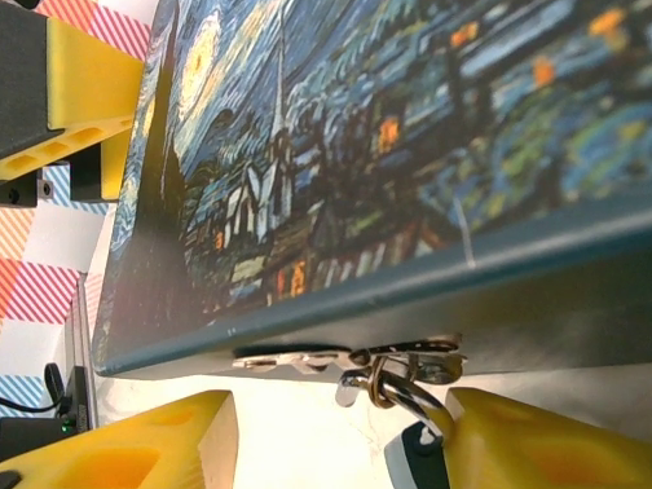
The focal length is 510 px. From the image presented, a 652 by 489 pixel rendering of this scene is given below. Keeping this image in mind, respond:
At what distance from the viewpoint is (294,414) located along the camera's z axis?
18.4 centimetres

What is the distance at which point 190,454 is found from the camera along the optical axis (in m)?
0.069

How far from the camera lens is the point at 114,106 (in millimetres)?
164

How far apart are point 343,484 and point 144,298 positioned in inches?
3.60

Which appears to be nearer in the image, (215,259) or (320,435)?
(215,259)

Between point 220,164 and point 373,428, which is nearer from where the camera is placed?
point 220,164

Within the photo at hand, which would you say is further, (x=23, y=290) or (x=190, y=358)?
(x=23, y=290)

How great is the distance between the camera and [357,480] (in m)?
0.149

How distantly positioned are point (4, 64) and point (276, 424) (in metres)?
0.151

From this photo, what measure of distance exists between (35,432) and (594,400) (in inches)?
18.40

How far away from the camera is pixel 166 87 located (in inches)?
5.02

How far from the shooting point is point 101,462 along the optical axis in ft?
0.239

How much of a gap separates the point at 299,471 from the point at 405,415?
56mm

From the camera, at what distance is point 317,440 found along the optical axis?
169mm

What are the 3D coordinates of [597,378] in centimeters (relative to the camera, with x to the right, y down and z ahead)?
(5.2, 2.6, 9.8)

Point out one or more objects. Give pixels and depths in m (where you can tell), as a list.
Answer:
- hasp [349,361]: 0.068 m
- painted box [440,105]
- padlock [417,480]: 0.097 m

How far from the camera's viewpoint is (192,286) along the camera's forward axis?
79mm

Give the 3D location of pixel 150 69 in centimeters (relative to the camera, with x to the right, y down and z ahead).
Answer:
(-5.3, -5.3, 15.2)
